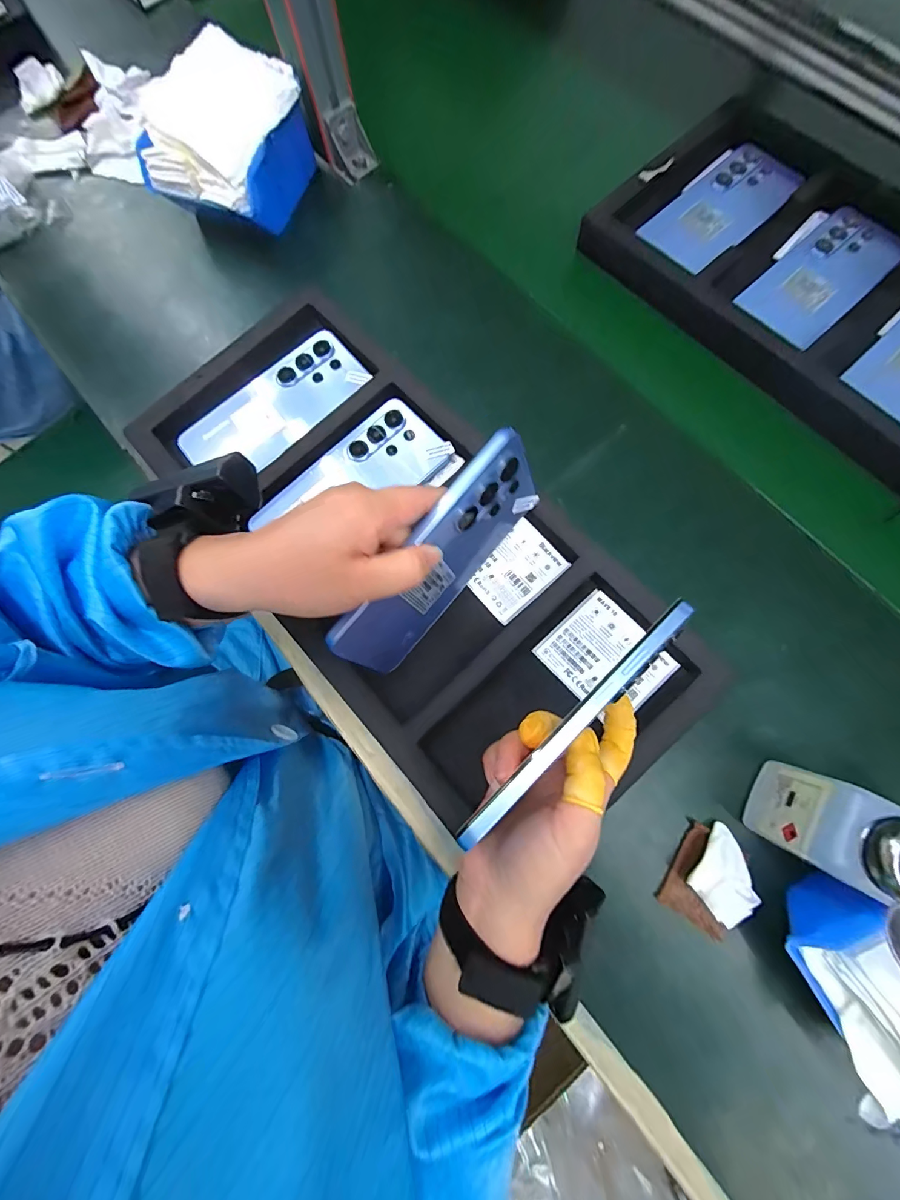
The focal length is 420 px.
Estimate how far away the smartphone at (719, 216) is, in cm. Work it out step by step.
Opposite edges: (664, 256), (774, 159)
True span parallel to the image plane ≈ 14.0 cm
Span in the image = √((774 - 664)² + (256 - 159)²) = 147 px
Distance from the camera = focal length × true span / span in the image = 420 × 14.0 / 147 = 40.0 cm
